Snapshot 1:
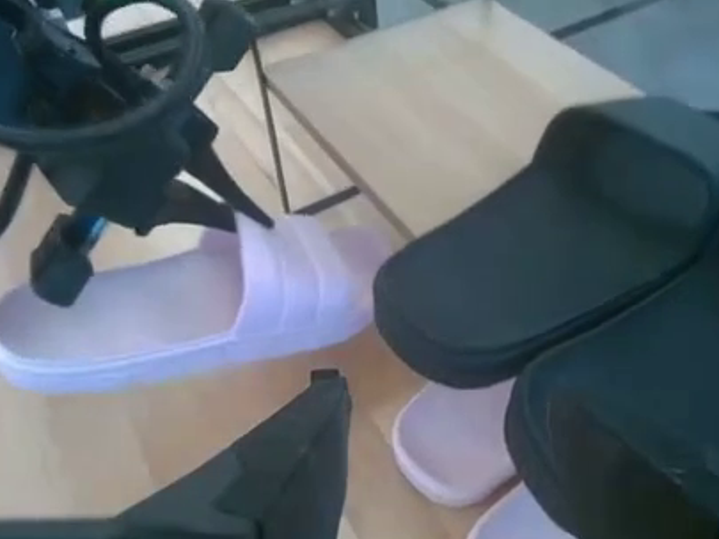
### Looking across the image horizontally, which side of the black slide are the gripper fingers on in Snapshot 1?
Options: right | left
left

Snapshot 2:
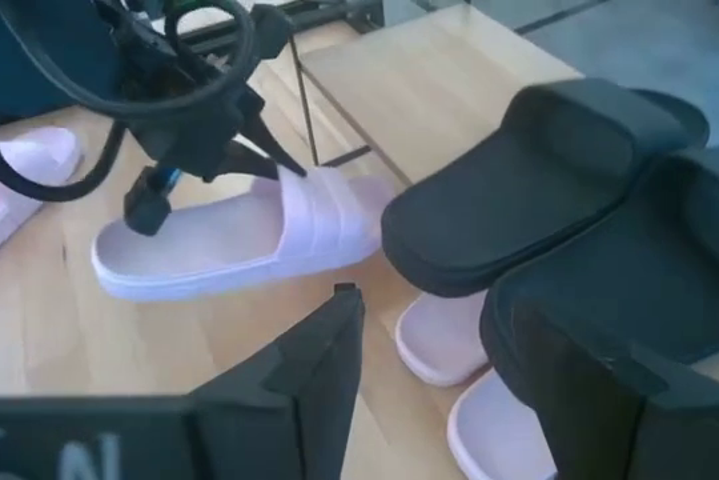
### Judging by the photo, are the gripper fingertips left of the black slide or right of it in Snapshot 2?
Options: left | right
left

